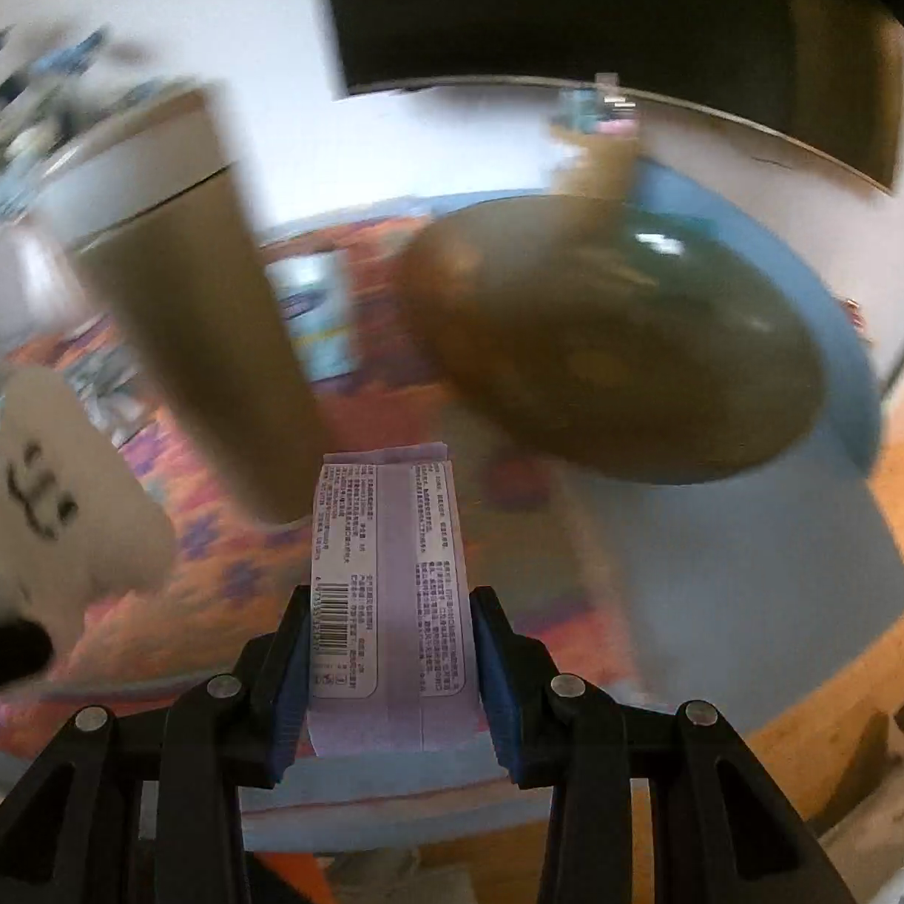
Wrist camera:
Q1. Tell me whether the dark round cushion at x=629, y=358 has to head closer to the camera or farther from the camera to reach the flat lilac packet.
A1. closer

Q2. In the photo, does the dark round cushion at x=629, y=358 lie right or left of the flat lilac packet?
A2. right

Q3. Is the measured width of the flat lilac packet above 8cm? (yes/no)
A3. no

